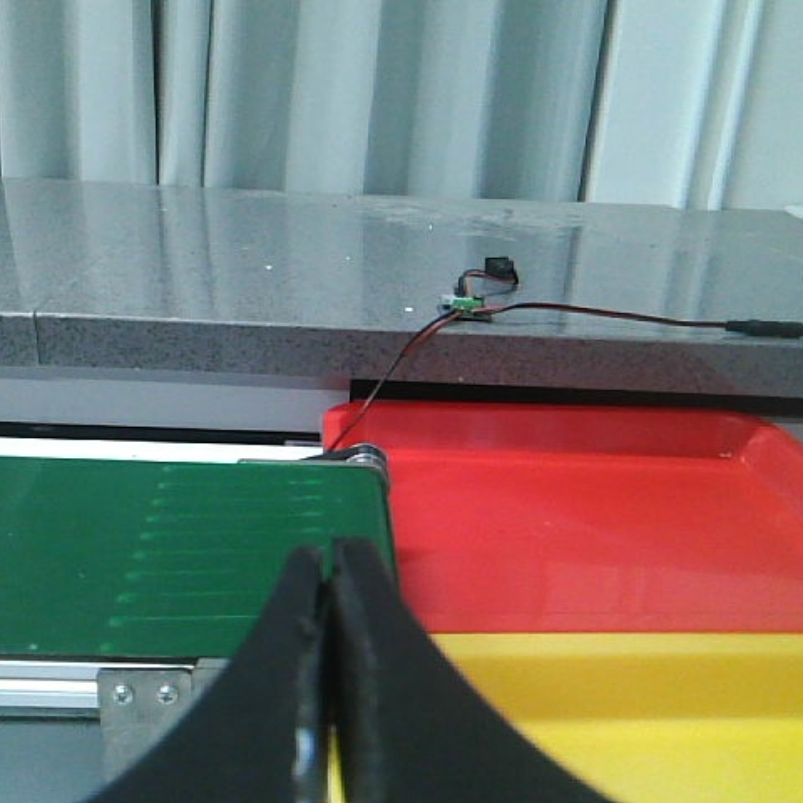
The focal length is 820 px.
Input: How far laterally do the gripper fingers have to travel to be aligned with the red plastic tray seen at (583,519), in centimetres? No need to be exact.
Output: right by 16
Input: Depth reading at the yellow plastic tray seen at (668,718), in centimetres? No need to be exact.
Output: 36
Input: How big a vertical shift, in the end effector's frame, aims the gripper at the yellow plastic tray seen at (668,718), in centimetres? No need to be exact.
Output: down by 19
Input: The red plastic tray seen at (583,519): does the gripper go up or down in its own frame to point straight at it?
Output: down
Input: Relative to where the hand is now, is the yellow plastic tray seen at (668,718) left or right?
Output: right
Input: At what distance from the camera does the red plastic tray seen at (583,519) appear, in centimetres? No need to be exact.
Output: 52
